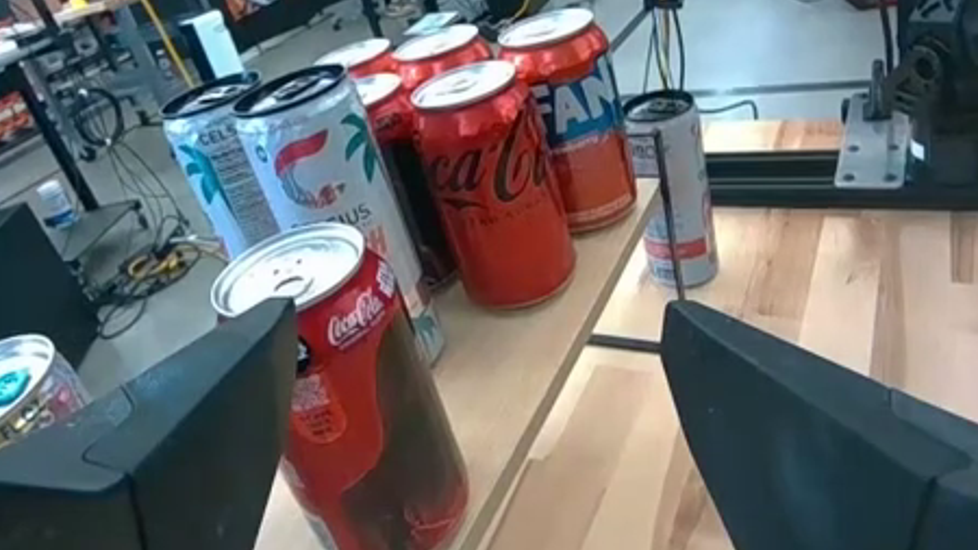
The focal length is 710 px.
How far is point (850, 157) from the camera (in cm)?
63.2
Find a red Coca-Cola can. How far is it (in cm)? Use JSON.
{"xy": [481, 135], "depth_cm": 33.5}
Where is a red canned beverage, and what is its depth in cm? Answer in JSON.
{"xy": [553, 44], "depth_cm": 38.0}
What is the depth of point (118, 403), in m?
0.07
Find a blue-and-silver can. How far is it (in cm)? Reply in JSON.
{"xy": [7, 392], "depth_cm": 19.8}
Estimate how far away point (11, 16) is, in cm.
305.1
